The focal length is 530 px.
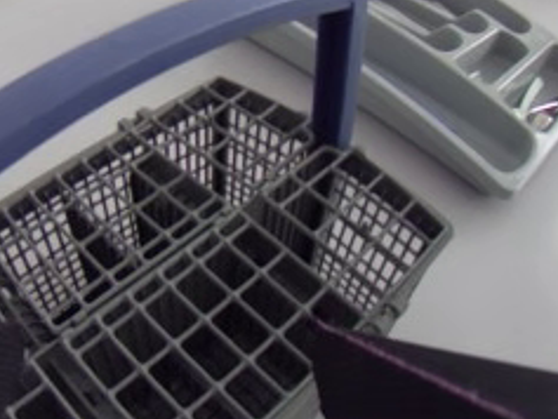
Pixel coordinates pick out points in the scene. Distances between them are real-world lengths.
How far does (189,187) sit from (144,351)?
76 mm

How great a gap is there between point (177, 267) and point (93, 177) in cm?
6.2

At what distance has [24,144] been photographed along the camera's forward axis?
0.103 metres

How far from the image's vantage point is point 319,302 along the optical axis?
200 mm

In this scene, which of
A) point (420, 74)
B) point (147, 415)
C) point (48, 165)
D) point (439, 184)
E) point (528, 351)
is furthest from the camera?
point (420, 74)

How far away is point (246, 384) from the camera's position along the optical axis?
0.588 ft

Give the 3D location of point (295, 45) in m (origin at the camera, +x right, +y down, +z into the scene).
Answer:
(0.018, -0.148, 0.471)

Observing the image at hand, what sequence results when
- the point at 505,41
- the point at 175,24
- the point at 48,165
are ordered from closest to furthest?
the point at 175,24 < the point at 48,165 < the point at 505,41

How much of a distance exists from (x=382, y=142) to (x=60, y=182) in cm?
29.2

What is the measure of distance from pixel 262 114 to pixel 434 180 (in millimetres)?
210

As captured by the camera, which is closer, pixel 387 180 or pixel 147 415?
pixel 147 415

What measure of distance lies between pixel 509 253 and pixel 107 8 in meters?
0.488

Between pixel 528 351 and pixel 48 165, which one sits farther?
pixel 48 165

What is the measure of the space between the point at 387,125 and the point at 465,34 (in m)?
0.144

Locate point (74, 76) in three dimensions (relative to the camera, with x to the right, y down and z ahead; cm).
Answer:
(-4.6, -3.1, 11.2)

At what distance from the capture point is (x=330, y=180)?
24.1 centimetres

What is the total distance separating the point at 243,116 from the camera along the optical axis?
0.867 ft

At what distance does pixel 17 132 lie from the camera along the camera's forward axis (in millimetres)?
101

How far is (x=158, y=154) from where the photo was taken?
0.772 ft

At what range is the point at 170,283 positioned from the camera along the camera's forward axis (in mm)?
190

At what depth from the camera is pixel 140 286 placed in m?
0.188

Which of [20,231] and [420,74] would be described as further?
[420,74]

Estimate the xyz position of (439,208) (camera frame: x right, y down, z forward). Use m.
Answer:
(0.124, -0.001, 0.400)
